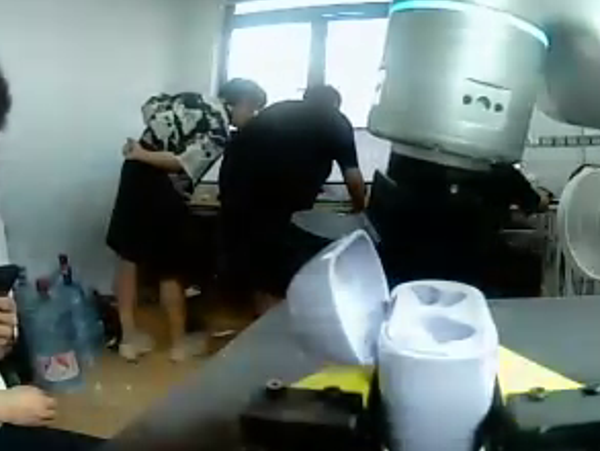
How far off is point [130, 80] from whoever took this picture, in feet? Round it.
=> Roughly 9 ft.
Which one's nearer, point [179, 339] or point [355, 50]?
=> Point [179, 339].
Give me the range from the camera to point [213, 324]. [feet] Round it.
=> Roughly 8 ft.
